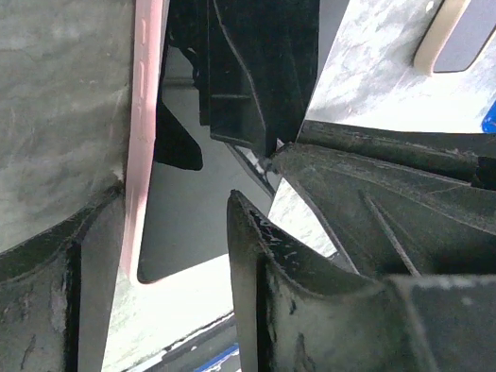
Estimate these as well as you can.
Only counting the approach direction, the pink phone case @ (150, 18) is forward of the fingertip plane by 15mm.
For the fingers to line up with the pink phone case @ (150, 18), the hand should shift 5mm to the left.
